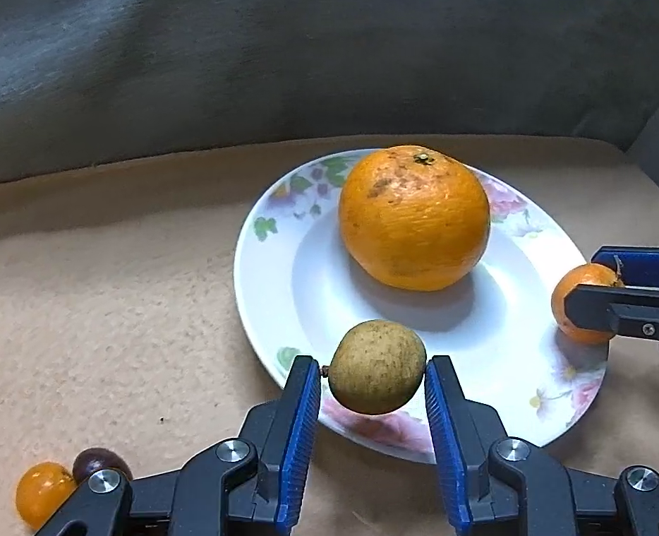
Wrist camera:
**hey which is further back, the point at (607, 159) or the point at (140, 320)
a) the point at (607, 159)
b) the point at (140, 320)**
a

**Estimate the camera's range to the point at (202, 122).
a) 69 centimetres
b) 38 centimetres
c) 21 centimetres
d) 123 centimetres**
c

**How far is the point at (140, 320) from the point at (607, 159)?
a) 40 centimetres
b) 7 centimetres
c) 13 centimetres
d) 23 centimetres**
a

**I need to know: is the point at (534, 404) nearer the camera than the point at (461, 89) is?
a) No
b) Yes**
b

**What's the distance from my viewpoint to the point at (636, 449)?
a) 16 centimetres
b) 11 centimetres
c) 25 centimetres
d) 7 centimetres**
a

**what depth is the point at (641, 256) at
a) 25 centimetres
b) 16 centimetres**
b

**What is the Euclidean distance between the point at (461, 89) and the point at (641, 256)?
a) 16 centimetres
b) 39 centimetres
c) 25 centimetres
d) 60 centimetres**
a

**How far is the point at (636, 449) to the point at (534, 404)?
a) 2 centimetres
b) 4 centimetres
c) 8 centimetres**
c

